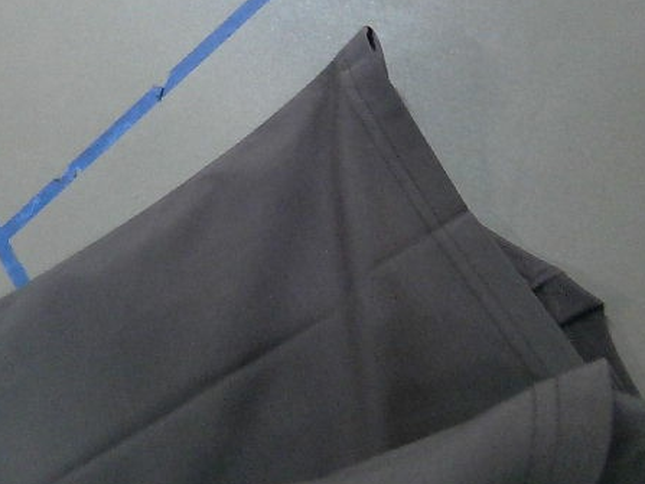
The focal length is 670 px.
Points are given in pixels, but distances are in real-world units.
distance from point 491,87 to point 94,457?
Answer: 262 millimeters.
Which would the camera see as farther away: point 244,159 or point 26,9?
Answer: Point 26,9.
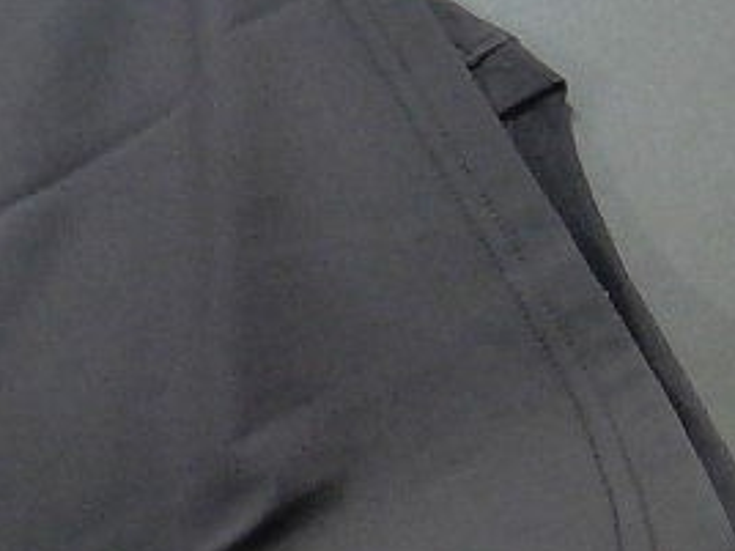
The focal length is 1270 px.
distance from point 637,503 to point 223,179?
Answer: 149 millimeters.
